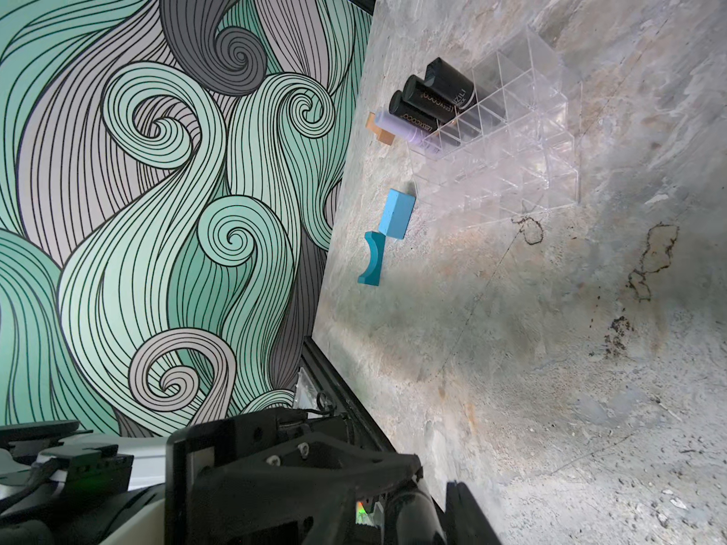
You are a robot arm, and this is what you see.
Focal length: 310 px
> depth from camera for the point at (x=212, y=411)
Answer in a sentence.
The z-distance from the camera to the point at (x=212, y=411) is 26.8 in.
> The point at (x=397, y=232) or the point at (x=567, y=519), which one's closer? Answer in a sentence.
Depth-wise, of the point at (x=567, y=519) and the point at (x=397, y=232), the nearer is the point at (x=567, y=519).
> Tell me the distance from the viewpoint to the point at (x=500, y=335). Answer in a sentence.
The depth of the point at (x=500, y=335) is 9.7 in.
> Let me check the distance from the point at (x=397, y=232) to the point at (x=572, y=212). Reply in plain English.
Straight-line distance, the point at (x=397, y=232) to the point at (x=572, y=212): 8.3 in.
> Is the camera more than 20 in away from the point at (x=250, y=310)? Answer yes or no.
yes
